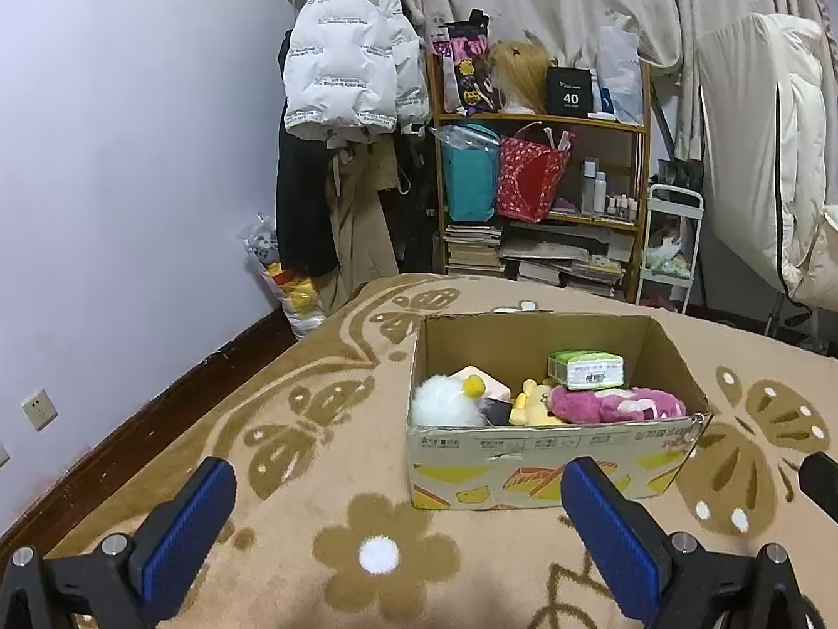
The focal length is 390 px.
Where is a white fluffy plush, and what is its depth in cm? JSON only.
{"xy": [441, 403], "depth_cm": 26.4}
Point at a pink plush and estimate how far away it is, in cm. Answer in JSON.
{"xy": [618, 405], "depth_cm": 25.9}
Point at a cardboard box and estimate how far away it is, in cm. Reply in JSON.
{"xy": [536, 473], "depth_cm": 26.9}
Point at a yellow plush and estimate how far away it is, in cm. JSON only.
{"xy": [533, 407], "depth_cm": 32.7}
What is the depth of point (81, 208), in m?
0.707
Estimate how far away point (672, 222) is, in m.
1.069
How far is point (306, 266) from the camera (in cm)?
121.8
